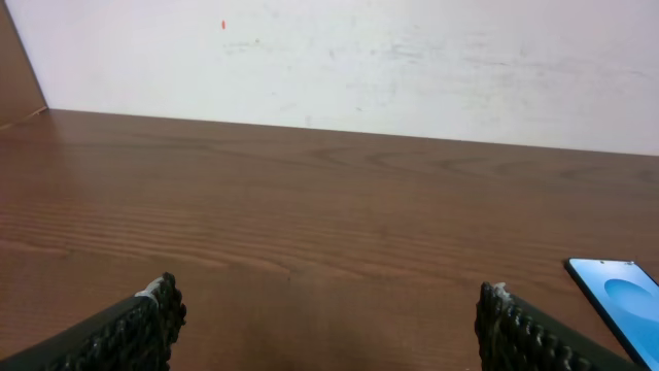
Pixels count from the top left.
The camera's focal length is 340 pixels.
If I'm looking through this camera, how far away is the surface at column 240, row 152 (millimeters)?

528 millimeters

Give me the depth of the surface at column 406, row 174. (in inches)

19.6 inches

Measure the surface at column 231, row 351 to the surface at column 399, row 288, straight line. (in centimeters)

15.5 centimeters

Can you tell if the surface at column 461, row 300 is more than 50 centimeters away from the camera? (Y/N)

N

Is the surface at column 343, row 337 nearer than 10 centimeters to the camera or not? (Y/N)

N

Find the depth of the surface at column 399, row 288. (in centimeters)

31.4 centimeters

